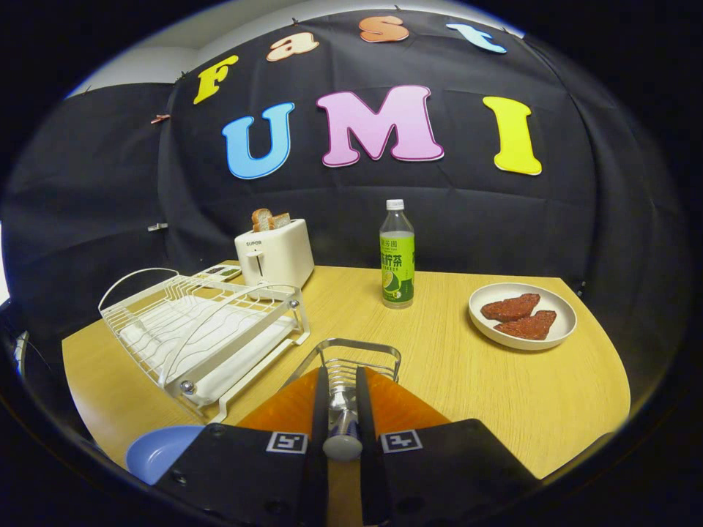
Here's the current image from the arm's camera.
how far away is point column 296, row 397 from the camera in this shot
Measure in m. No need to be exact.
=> 0.10 meters
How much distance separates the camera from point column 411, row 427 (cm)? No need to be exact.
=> 7 centimeters
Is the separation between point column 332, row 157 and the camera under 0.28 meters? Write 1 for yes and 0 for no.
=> 0
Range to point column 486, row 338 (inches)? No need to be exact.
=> 12 inches
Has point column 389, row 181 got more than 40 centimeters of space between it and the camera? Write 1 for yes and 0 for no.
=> 1
